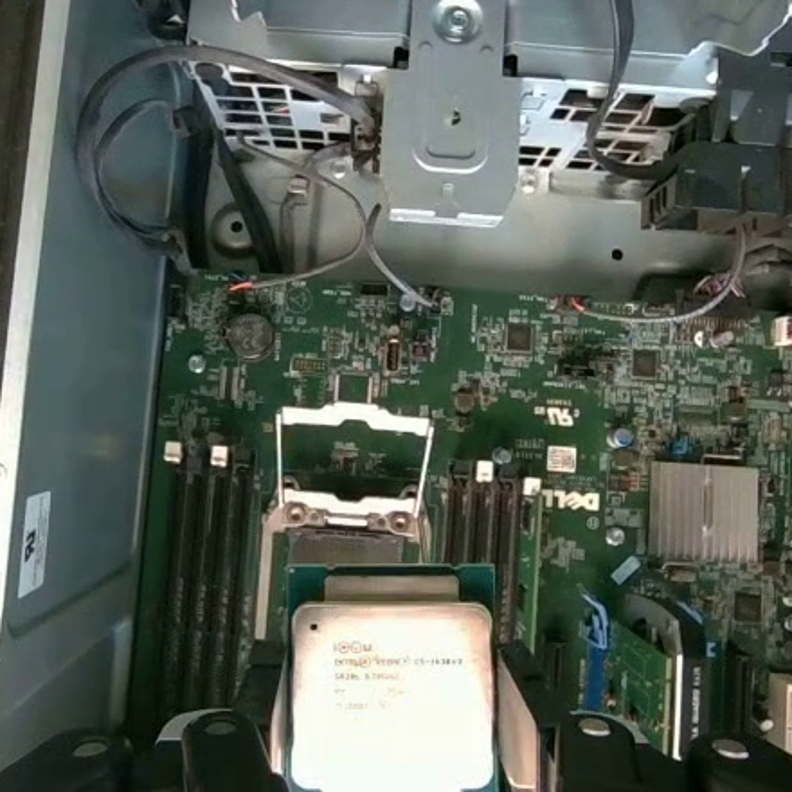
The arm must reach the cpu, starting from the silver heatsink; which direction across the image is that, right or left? Left.
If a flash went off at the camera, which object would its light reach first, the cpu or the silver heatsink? The cpu.
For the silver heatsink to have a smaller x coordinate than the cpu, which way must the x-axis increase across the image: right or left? Left.
